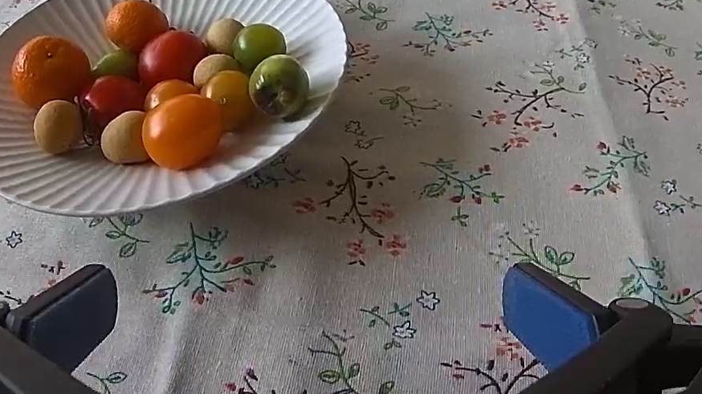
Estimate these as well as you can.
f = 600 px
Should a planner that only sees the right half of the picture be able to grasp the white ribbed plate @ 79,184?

no

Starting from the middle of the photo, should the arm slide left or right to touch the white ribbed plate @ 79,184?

left

